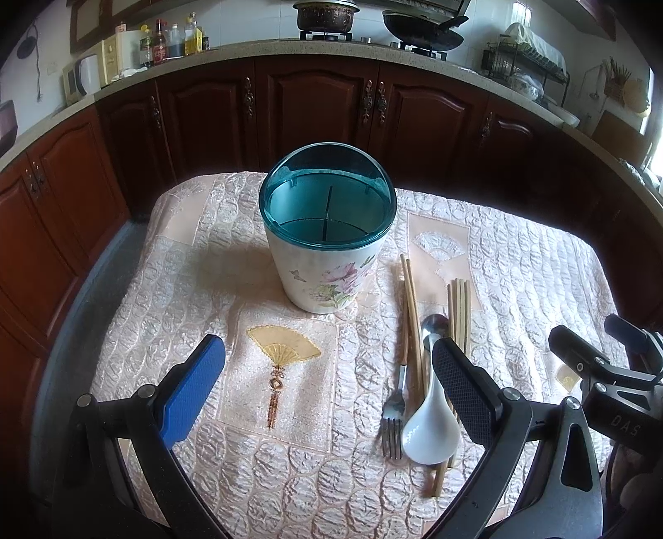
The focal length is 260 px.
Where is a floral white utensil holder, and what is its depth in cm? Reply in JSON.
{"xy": [327, 245], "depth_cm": 18.4}
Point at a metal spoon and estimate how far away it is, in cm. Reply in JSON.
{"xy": [435, 326], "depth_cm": 26.1}
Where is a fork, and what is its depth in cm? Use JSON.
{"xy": [394, 419], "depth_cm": 20.2}
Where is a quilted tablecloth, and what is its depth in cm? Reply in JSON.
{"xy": [518, 265], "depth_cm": 32.7}
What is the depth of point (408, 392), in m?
0.220
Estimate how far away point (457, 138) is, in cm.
74.5
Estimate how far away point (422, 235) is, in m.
0.341
